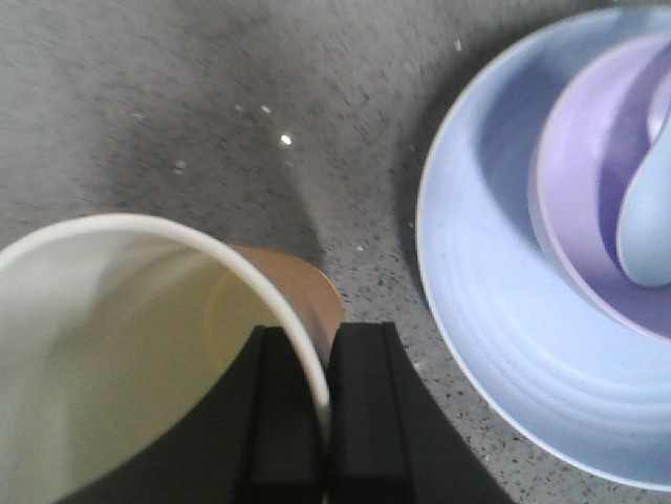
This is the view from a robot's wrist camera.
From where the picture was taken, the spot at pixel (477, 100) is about 24.9cm away.
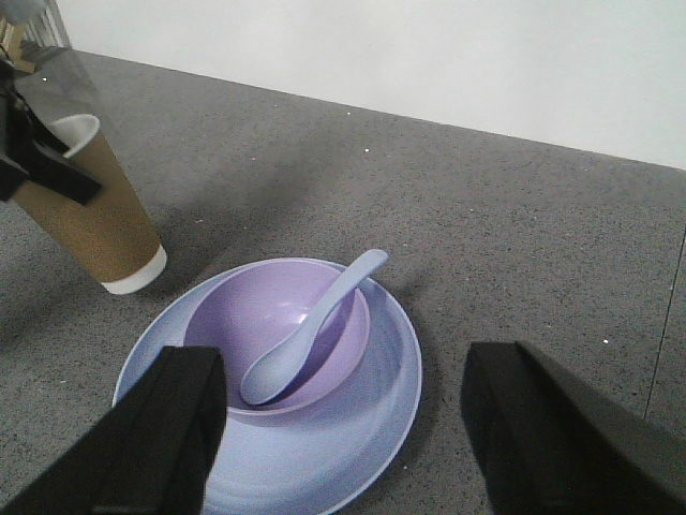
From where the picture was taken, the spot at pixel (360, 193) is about 58.0cm away.
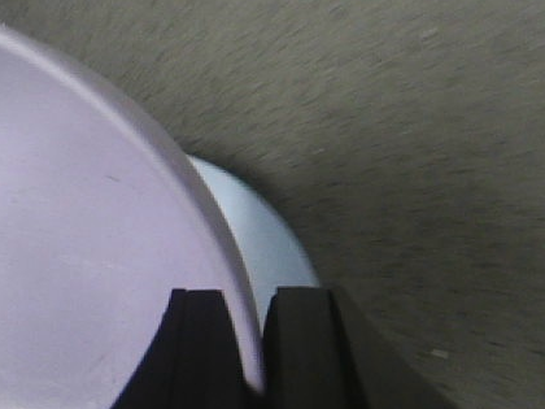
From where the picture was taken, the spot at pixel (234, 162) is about 34.9cm away.
